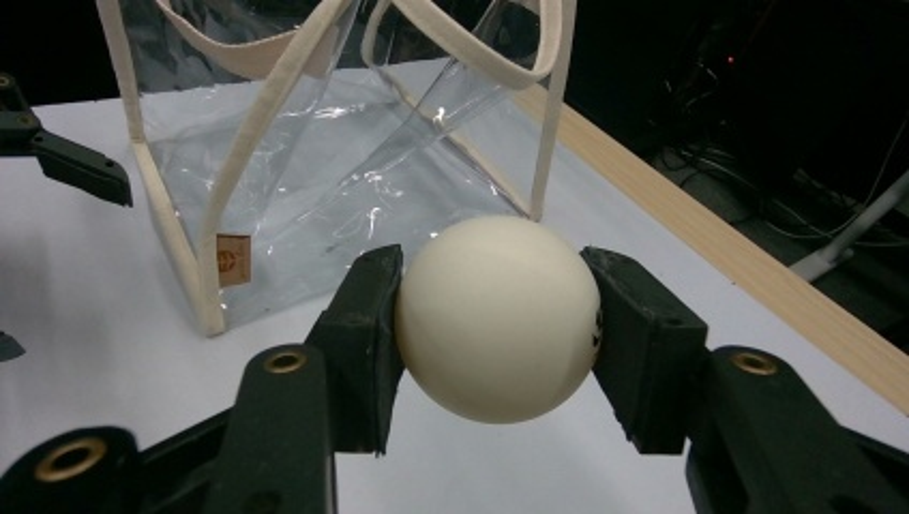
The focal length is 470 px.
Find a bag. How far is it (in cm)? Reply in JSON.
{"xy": [247, 123], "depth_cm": 21.4}
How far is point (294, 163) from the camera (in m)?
0.378
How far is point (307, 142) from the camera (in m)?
0.402
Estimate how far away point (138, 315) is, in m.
0.264
